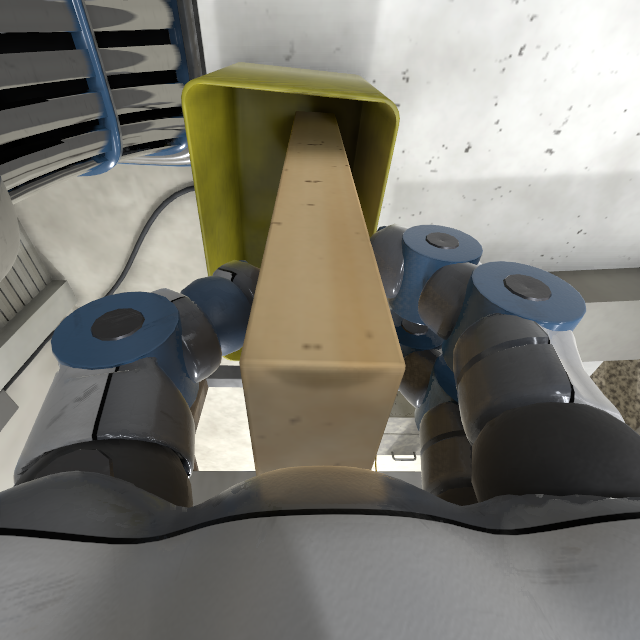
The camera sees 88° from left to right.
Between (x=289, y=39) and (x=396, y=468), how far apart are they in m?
2.466

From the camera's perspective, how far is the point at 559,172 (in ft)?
0.947

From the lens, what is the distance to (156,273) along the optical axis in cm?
123.2

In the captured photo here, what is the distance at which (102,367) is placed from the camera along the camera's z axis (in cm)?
6.7

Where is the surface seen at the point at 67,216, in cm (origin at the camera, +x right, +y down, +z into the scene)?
(-82.4, -33.8, 108.3)

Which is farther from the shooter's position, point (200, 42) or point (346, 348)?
point (200, 42)

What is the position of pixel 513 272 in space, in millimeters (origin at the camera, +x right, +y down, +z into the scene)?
(45, -11, 77)

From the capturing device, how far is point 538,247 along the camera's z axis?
33.6 cm

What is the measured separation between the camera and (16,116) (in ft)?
1.172

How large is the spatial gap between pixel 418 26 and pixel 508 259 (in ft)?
0.729

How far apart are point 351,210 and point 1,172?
0.434m

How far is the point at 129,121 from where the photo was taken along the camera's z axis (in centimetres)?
56.0

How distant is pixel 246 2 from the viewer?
214mm

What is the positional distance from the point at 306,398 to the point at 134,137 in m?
0.682

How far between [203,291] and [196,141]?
0.379ft

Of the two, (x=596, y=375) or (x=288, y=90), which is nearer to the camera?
(x=288, y=90)

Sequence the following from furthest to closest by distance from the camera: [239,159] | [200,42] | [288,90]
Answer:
[200,42]
[239,159]
[288,90]

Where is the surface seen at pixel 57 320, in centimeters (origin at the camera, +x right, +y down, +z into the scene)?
(-94.7, 0.2, 119.7)

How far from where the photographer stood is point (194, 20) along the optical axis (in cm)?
64.0

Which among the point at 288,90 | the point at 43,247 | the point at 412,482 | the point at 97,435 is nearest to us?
the point at 97,435

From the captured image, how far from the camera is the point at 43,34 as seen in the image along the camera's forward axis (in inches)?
15.95

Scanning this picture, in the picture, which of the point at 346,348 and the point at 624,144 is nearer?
the point at 346,348
